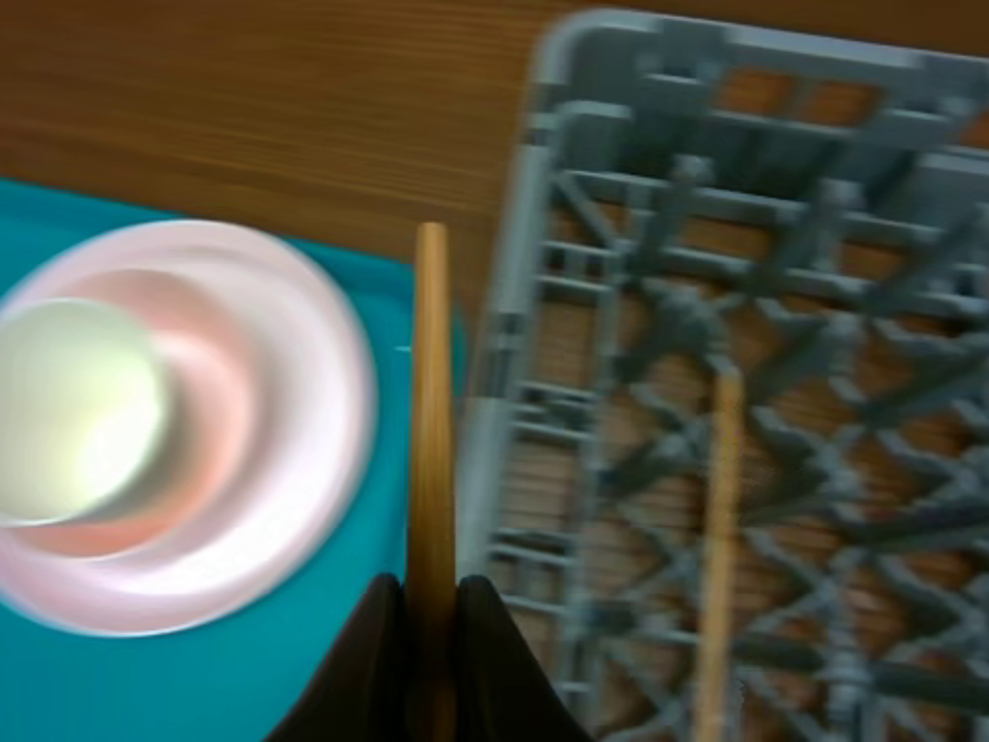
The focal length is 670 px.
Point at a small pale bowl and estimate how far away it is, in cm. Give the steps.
Position in the image: (54, 402)
Opposite edges: (50, 301), (50, 522)
Apparent size = 522 - 301 = 221 px
Physical size ≈ 7.4 cm
Distance = focal length × physical size / apparent size = 670 × 7.4 / 221 = 22.4 cm
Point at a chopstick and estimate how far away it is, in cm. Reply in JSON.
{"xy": [728, 394], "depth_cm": 28.6}
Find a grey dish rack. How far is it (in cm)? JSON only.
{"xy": [645, 161], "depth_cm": 31.6}
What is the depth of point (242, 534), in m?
0.282
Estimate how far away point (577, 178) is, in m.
0.326
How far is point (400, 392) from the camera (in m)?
0.309
